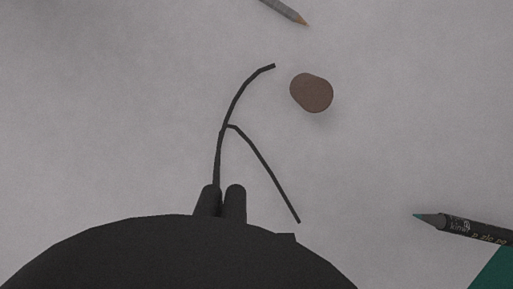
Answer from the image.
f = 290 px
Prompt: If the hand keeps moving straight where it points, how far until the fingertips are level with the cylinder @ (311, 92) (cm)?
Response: Estimated 12 cm.

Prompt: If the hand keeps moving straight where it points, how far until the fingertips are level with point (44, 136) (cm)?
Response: Estimated 16 cm.

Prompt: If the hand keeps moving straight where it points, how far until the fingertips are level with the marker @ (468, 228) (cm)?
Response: Estimated 15 cm.

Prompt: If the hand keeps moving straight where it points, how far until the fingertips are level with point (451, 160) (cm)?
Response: Estimated 17 cm.

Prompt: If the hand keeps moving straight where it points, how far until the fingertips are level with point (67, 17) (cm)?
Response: Estimated 16 cm.

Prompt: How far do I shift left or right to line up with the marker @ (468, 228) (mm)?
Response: Approximately 218 mm to the right.

